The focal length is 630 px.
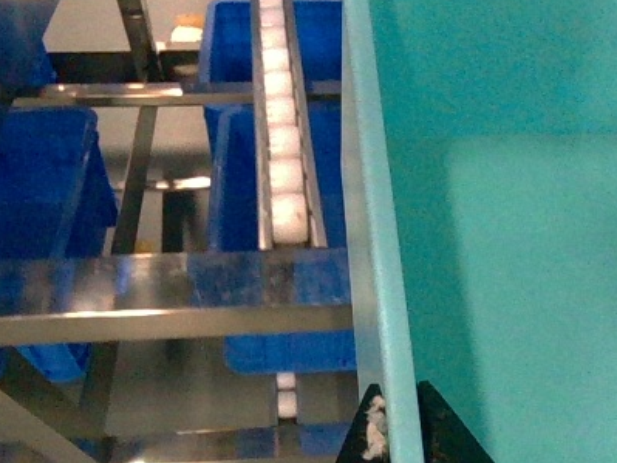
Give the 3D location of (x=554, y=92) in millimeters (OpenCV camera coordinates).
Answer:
(81, -46, 206)

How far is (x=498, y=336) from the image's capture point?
18.5 cm

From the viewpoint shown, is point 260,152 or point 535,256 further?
point 260,152

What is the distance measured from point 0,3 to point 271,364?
420 mm

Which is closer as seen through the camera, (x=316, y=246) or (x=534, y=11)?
(x=534, y=11)

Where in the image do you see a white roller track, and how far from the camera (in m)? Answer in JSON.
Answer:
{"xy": [283, 113], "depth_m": 0.480}

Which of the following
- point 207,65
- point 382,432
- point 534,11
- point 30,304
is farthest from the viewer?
point 207,65

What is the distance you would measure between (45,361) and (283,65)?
0.435 m

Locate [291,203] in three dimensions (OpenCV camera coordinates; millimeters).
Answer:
(-11, -18, 408)

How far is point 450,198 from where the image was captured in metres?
0.206

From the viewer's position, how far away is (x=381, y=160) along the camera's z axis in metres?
0.089

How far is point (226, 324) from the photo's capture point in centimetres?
34.6

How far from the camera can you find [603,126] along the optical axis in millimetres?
218

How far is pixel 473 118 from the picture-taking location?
0.695 feet

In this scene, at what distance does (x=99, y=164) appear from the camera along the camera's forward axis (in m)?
0.844

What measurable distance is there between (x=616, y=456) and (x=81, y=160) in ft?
2.428

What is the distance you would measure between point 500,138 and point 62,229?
610 mm

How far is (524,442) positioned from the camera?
171mm
